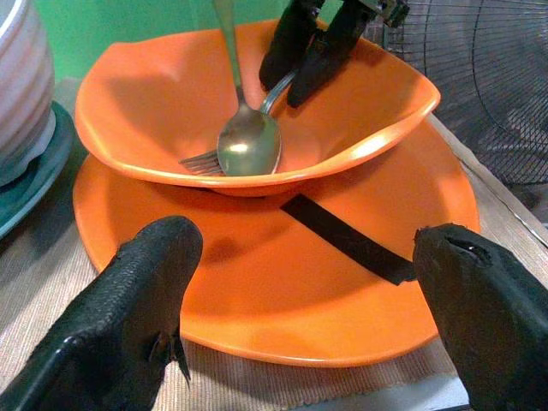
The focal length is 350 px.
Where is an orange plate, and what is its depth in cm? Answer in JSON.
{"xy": [157, 100], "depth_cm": 21.1}
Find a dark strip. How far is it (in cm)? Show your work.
Location: (370, 254)
Endpoints: (288, 202), (410, 279)
Apparent span = √((410 - 288)² + (279 - 202)²) = 144 px
Real span ≈ 7.2 cm
Depth = focal length × real span / apparent span = 350 × 7.2 / 144 = 17.5 cm
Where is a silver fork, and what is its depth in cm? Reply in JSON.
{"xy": [204, 164], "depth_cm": 20.6}
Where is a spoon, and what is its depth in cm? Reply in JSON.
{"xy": [250, 141], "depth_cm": 19.9}
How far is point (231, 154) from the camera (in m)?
0.198
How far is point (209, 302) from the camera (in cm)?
14.5
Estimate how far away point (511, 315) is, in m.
0.062
